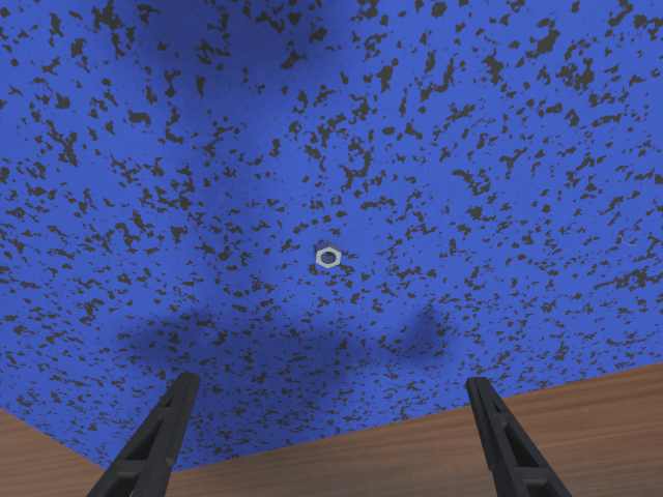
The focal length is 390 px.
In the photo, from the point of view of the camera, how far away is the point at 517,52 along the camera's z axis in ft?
0.39

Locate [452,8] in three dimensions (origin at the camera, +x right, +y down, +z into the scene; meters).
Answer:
(0.034, -0.068, 0.111)

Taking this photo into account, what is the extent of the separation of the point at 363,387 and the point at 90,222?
15.8 centimetres

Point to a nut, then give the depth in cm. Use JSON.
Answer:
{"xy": [328, 259], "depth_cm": 16.2}

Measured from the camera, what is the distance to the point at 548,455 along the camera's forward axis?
27.5cm

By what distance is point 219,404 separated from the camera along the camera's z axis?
0.749ft

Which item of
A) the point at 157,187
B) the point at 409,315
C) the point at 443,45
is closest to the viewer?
the point at 443,45

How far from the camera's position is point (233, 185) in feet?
0.47

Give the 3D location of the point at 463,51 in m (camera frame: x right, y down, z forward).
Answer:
(0.039, -0.059, 0.117)

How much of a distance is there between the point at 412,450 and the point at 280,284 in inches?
6.83

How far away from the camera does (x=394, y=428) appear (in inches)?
9.80

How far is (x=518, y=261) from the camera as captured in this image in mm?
167

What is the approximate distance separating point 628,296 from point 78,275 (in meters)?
0.24

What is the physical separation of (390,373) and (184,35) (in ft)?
0.59

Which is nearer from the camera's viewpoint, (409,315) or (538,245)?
(538,245)

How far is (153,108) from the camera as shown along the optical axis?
126 mm

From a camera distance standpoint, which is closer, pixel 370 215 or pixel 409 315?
pixel 370 215

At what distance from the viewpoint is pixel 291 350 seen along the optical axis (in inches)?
7.87
